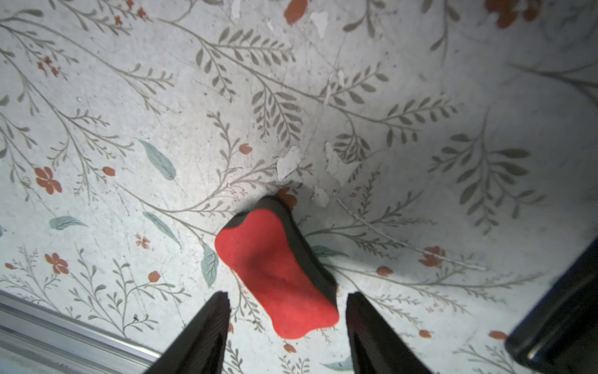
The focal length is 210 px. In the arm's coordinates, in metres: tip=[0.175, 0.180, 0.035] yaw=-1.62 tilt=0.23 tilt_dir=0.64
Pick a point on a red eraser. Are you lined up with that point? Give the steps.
Red eraser: at (274, 271)
Where the gripper would land: (293, 288)
Gap right in the picture: about -0.009 m
Gap up in the picture: about 0.008 m
Picture right, in the arm's axes = (cos(yaw), sin(yaw)) = (cos(-1.62), sin(-1.62)) = (-0.049, -0.999)
Picture up, in the arm's axes = (-sin(yaw), cos(yaw)) = (0.999, -0.049)
Move = gap right * picture right + gap up * picture up = -0.009 * (-0.049, -0.999) + 0.008 * (0.999, -0.049) = (0.008, 0.009) m
Target = tip + move = (0.175, 0.180) + (0.008, 0.009) = (0.183, 0.189) m
Distance to move = sqrt(0.008^2 + 0.009^2) = 0.012 m
Lined up (within 0.02 m)? 0.012 < 0.02, so yes
